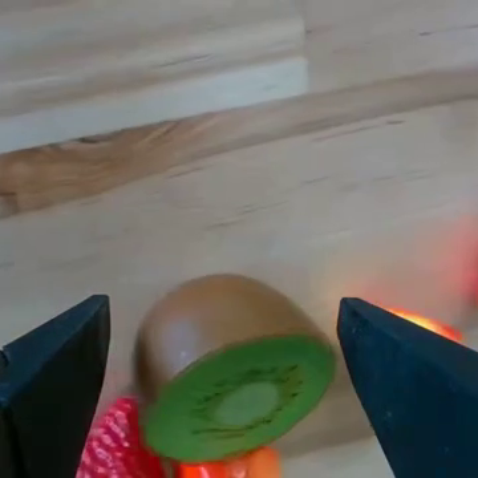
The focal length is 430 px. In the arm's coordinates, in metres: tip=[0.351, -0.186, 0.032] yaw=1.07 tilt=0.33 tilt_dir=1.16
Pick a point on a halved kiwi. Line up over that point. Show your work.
Halved kiwi: pixel (235, 372)
Spot straight below the gripper: (222, 317)
Offset right in the picture ≈ -0.007 m (measured in the arm's xy plane; from this camera angle, the point appears right of the landing spot)
Offset up in the picture ≈ 0.001 m
Picture right, in the arm's axes = (cos(yaw), sin(yaw)) = (cos(1.07), sin(1.07)) = (0.480, 0.877)
Picture up, in the arm's axes = (-sin(yaw), cos(yaw)) = (-0.877, 0.480)
Move = offset right × picture right + offset up × picture up = -0.007 × (0.480, 0.877) + 0.001 × (-0.877, 0.480) = (-0.004, -0.006) m
Goal = tip + move = (0.351, -0.186) + (-0.004, -0.006) = (0.347, -0.192) m
Length of the move = √((-0.004)² + (-0.006)²) = 0.007 m
Lined up before the move (within 0.02 m)? 0.007 < 0.02, so yes
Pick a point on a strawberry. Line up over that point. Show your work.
Strawberry: pixel (114, 445)
Spot straight below the gripper: (222, 317)
Offset right in the picture ≈ -0.029 m
Offset up in the picture ≈ -0.036 m
Picture right, in the arm's axes = (cos(yaw), sin(yaw)) = (cos(1.07), sin(1.07)) = (0.480, 0.877)
Picture up, in the arm's axes = (-sin(yaw), cos(yaw)) = (-0.877, 0.480)
Move = offset right × picture right + offset up × picture up = -0.029 × (0.480, 0.877) + (-0.036) × (-0.877, 0.480) = (0.018, -0.043) m
Goal = tip + move = (0.351, -0.186) + (0.018, -0.043) = (0.369, -0.229) m
Length of the move = √(0.018² + (-0.043)²) = 0.047 m
Lined up before the move (within 0.02 m)? 0.047 ≥ 0.02, so no
